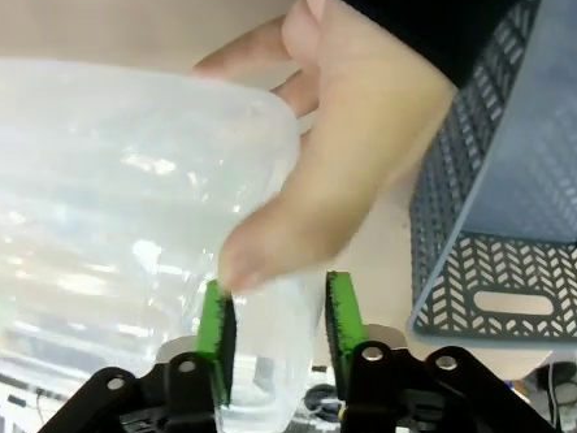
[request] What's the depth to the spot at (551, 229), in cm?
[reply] Close to 42.3 cm.
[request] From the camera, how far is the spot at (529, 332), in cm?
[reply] It's roughly 36.4 cm from the lens.
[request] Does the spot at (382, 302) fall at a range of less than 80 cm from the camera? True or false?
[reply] True
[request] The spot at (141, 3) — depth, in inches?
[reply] Looks like 11.8 in.
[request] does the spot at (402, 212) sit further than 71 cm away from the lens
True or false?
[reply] False
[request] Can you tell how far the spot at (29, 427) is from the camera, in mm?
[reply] Looks like 1104 mm.
